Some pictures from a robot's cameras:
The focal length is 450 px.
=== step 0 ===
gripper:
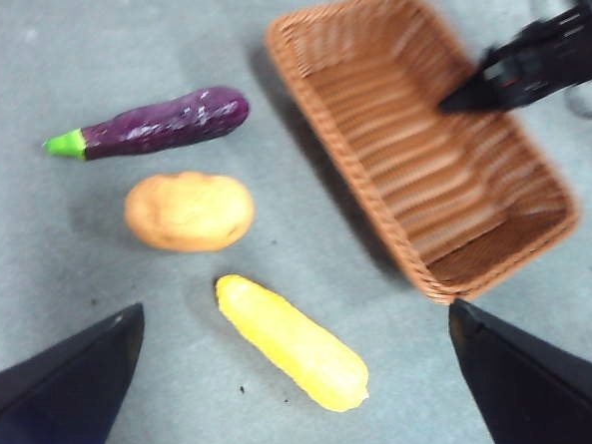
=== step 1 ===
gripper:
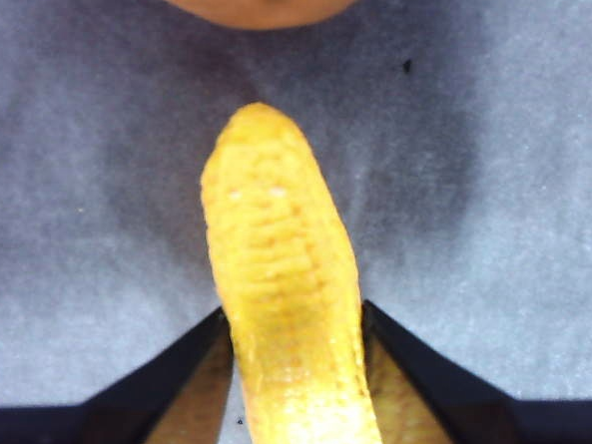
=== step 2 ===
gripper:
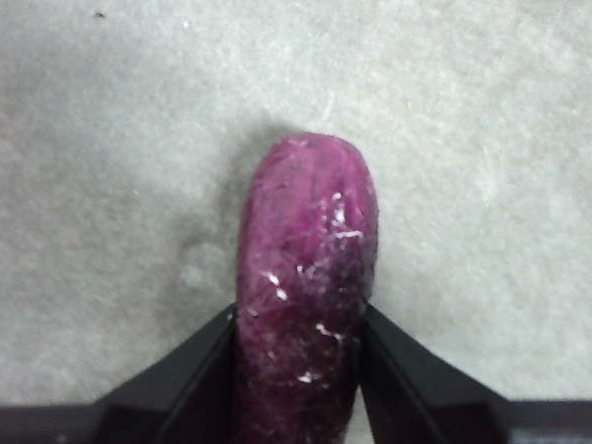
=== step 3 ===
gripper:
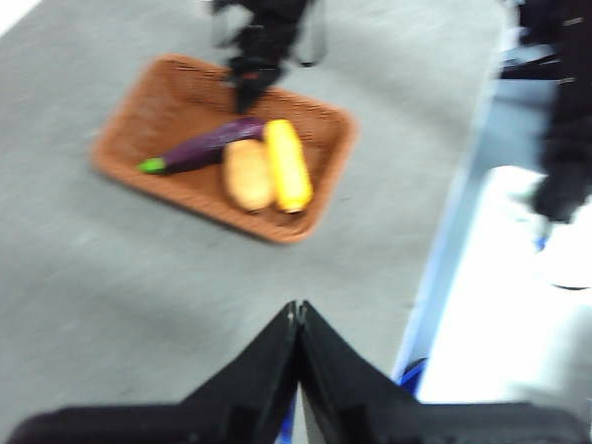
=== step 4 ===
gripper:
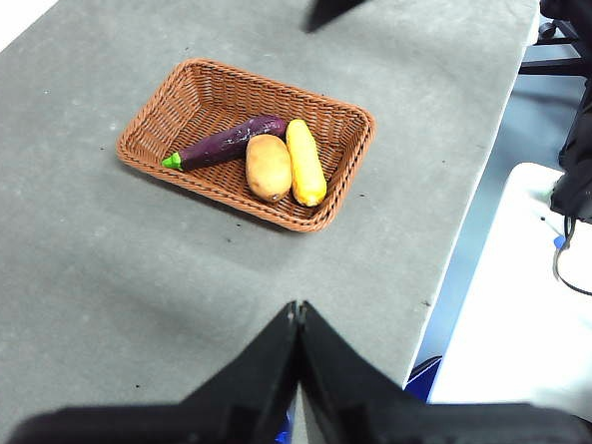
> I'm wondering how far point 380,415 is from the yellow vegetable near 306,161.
approx. 51.4 centimeters
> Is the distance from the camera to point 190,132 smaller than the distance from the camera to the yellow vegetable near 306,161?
no
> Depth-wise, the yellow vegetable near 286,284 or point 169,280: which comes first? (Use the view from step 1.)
the yellow vegetable near 286,284
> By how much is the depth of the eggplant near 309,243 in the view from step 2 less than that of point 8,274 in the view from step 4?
45.8 centimeters
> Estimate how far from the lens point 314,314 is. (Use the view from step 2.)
approx. 10.1 centimeters
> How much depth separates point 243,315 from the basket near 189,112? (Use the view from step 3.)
approx. 15.3 centimeters
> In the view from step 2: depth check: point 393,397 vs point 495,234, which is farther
point 495,234
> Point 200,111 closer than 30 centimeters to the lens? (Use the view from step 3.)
no
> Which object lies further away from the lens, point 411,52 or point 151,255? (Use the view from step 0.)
point 411,52
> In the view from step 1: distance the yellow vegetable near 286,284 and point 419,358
approx. 3.4 centimeters
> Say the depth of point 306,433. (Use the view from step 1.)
approx. 11.1 centimeters
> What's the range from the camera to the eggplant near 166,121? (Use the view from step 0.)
approx. 37.9 centimeters
